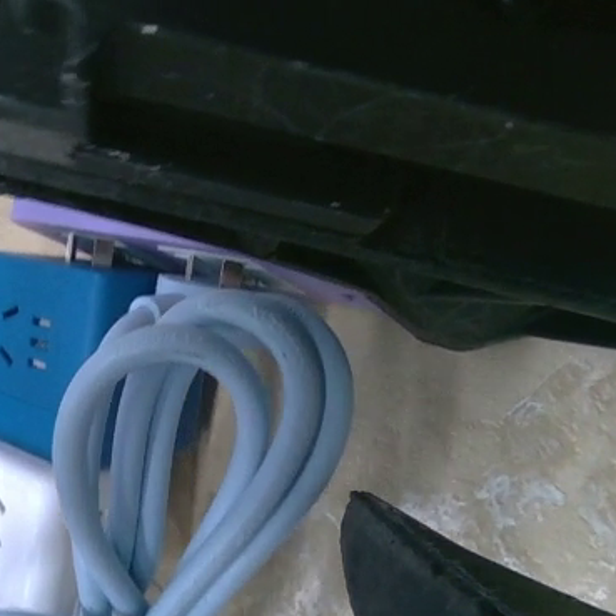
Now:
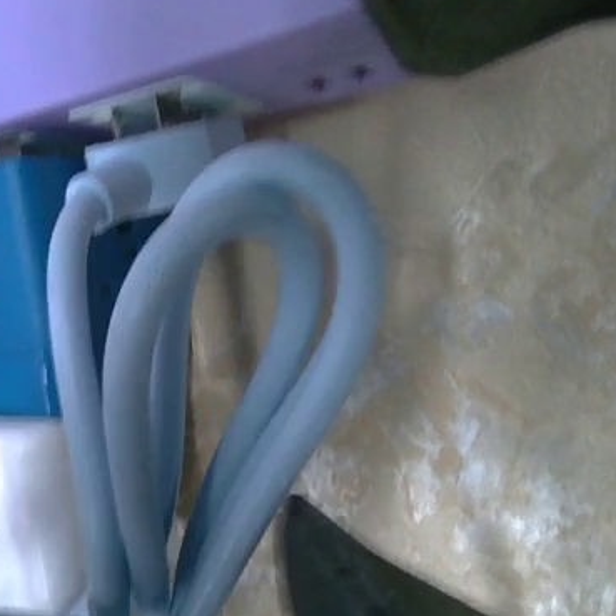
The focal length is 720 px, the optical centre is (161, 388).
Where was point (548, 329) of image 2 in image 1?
[593, 517]
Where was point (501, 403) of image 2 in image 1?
[544, 574]
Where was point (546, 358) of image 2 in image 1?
[589, 542]
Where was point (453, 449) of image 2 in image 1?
hidden
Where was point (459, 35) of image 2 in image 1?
moved
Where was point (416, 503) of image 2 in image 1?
out of view
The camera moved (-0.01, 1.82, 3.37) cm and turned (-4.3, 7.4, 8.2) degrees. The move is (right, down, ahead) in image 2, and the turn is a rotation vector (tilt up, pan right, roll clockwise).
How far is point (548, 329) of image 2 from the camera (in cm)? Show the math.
In image 1: (593, 517)
Lens distortion: small
Corrected for the turn = (593, 517) rotated by (4.3, -7.4, -8.2) degrees = (482, 404)
Shift in y = 404 - 329 = 75 px
Pixels from centre = 404 - 388 = 16 px
Depth = (focal length × move down - pixels from centre × move ahead) / shift = (720 × 1.82 - 16 × 3.37) / 75 = (1310.4 - 53.92) / 75 = 1256.48 / 75 = 16.8 cm
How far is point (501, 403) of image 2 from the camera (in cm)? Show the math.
In image 1: (544, 574)
Lens distortion: small
Corrected for the turn = (544, 574) rotated by (4.3, -7.4, -8.2) degrees = (445, 463)
Shift in y = 463 - 403 = 60 px
Pixels from centre = 463 - 388 = 75 px
Depth = (focal length × move down - pixels from centre × move ahead) / shift = (720 × 1.82 - 75 × 3.37) / 60 = (1310.4 - 252.75) / 60 = 1057.65 / 60 = 17.6 cm
